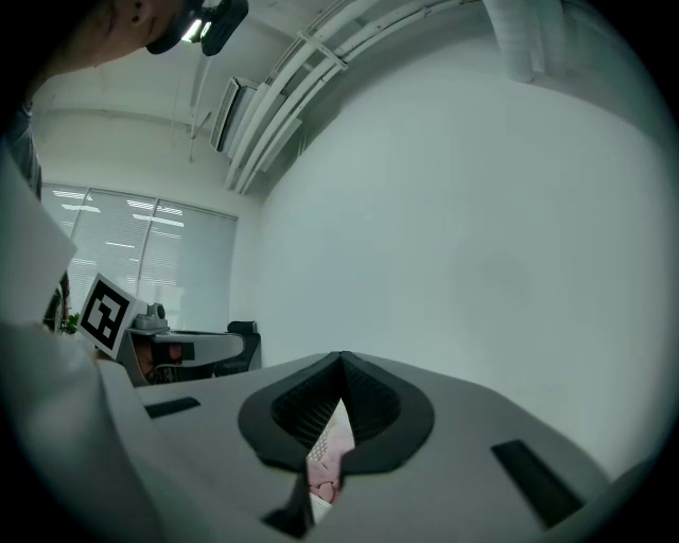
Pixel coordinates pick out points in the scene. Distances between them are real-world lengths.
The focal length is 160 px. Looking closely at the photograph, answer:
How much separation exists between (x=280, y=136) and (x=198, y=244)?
1.505 metres

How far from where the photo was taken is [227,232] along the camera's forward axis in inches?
69.98

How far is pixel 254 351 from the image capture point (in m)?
1.495

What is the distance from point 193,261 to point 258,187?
139.6 centimetres

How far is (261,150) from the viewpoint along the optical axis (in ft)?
4.558

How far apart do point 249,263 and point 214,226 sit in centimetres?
65.5

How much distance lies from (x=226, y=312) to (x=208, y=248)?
0.792m

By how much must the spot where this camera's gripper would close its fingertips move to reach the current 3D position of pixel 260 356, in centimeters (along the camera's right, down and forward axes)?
(-89.7, 92.6, 146.7)

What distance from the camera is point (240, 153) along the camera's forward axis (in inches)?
53.99

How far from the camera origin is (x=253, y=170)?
1659 mm

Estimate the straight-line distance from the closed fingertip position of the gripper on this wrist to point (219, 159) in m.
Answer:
2.884

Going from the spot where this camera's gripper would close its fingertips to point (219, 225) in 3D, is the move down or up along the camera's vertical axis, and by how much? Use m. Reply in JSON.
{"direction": "up", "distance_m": 0.619}

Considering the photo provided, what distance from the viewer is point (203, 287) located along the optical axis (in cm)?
149.7

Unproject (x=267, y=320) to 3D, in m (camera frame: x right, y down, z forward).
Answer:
(-0.695, 0.484, 1.420)

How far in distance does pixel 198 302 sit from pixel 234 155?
5.603ft

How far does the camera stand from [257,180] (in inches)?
83.09

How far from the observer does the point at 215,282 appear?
160.7cm

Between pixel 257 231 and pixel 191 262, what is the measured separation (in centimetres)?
92.1

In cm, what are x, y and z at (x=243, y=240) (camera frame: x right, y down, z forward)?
(-126.4, -39.1, 188.7)

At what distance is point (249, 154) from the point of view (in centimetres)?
148.2

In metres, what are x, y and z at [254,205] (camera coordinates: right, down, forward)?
(-1.235, -0.929, 2.040)
